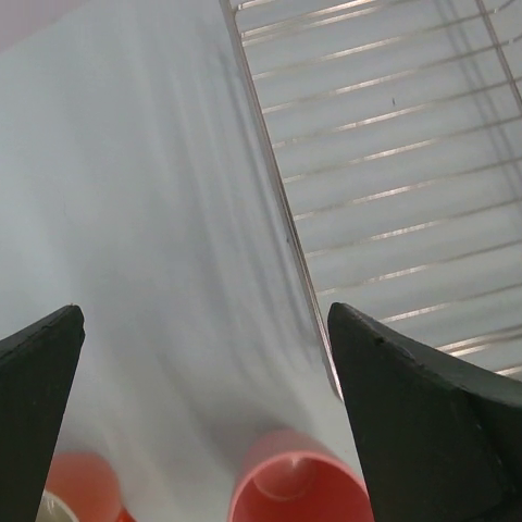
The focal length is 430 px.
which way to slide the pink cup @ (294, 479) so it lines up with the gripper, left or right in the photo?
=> left
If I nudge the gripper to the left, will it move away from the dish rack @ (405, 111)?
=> Yes
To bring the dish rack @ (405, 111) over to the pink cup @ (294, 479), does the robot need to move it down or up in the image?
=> down
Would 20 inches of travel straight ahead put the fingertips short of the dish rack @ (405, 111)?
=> No
